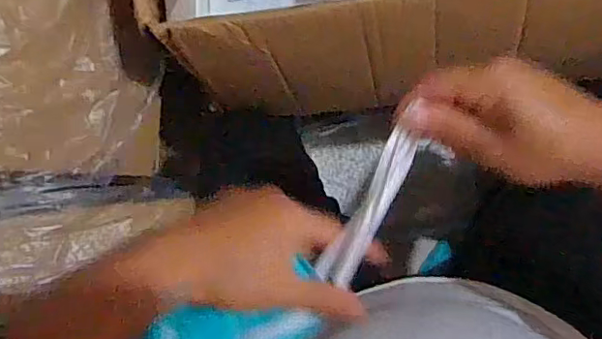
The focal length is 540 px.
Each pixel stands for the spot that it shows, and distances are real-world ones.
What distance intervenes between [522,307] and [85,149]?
1.530 feet

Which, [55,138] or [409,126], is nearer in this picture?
[409,126]

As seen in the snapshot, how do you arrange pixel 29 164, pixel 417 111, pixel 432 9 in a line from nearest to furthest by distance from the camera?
pixel 417 111 < pixel 432 9 < pixel 29 164

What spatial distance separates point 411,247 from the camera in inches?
39.84

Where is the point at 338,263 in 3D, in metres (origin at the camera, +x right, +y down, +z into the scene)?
(0.024, 0.057, 0.324)

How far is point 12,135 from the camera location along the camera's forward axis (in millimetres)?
551

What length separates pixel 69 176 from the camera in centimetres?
59.3

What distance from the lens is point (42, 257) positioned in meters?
0.543

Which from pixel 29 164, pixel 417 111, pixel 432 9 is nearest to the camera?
pixel 417 111

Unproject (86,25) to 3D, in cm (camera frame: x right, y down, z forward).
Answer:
(-21.7, -14.8, 60.9)

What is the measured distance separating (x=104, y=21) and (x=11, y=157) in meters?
0.175

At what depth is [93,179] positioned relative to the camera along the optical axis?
1.986ft

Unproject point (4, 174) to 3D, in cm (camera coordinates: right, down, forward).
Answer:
(-26.7, 0.6, 54.2)

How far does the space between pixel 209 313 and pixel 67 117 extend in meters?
0.347

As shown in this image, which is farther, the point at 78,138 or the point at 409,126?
the point at 78,138

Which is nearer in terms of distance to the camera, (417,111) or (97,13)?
(417,111)

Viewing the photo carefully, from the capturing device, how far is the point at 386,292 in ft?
1.434

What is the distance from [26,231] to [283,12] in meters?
0.312

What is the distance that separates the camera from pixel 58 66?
590 millimetres

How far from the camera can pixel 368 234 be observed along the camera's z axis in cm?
31.8

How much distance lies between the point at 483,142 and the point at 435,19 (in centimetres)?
24.4

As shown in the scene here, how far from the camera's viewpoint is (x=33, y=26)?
56.8cm

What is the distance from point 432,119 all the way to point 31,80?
1.409ft
